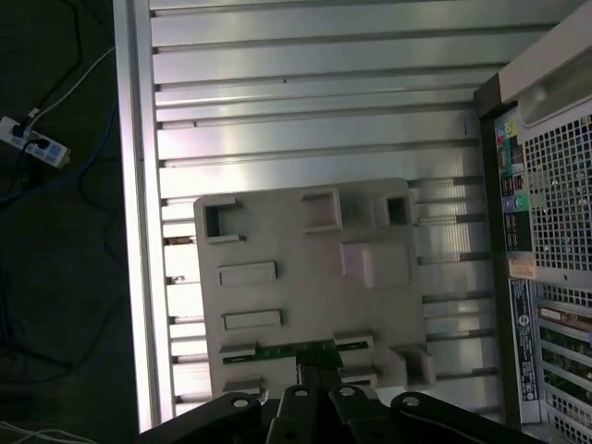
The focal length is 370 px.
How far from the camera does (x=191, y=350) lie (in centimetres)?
36.7

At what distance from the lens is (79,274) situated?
3.854 ft

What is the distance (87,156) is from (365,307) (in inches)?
45.76

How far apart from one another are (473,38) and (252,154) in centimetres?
26.5

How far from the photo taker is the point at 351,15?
0.383 metres

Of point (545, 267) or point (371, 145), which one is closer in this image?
point (545, 267)

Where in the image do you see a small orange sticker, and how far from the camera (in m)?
[522,268], 0.337 m

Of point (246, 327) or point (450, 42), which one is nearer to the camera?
point (246, 327)

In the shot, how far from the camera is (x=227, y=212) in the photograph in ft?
1.200

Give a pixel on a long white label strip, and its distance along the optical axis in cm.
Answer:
[520,324], 35.6 cm

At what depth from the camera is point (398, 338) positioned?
365 millimetres

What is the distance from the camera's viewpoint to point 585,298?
29.4 centimetres

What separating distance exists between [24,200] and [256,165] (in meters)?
1.166

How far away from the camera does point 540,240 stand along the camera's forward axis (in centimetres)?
31.3

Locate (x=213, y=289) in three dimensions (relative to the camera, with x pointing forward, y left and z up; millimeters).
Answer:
(360, 81, -62)

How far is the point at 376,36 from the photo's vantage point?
387 mm

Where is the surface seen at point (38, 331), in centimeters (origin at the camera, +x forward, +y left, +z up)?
(116.5, 83.0, -33.8)

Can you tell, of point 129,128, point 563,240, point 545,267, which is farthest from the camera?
point 129,128

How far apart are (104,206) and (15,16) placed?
71.6 cm
